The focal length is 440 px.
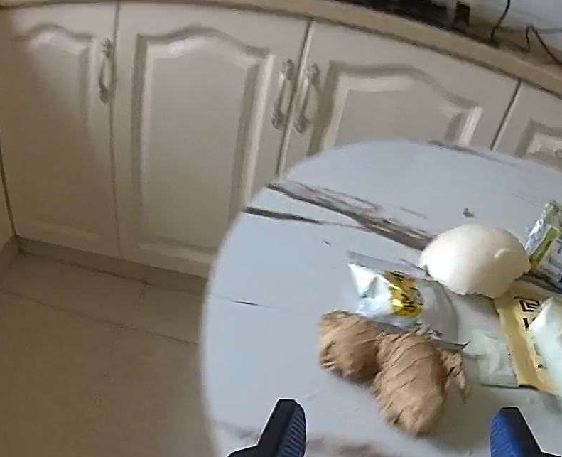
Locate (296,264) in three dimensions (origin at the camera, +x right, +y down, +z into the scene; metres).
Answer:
(0.010, 0.023, 0.293)

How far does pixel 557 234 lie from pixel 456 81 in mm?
590

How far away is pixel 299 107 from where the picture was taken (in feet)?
2.957

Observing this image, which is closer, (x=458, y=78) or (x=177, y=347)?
(x=458, y=78)

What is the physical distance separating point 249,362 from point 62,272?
1.172 metres

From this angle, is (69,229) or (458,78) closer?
(458,78)

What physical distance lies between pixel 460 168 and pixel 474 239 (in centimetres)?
21.6

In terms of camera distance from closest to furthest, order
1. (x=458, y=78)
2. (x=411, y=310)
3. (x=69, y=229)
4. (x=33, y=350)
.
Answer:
(x=411, y=310) → (x=458, y=78) → (x=33, y=350) → (x=69, y=229)

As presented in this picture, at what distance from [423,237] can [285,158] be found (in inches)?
26.00

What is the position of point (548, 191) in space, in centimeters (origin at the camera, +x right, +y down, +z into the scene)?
(31.7, -5.5, 48.0)

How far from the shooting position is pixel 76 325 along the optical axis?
107.0cm

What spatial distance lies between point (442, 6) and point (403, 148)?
724 mm

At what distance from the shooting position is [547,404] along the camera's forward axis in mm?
213

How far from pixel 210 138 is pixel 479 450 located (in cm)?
88.8

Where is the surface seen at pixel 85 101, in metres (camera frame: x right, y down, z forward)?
(-0.478, -0.310, 0.987)

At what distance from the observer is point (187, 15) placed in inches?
33.05

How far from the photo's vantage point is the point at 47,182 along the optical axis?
1.145m

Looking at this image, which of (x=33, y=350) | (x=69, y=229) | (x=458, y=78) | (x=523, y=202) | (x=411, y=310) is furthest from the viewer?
(x=69, y=229)

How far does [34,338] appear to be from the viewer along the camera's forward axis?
1015 millimetres

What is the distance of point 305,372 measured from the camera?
0.224 metres

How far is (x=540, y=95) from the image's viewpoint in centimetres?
76.2

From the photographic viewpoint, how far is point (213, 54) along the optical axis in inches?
34.49
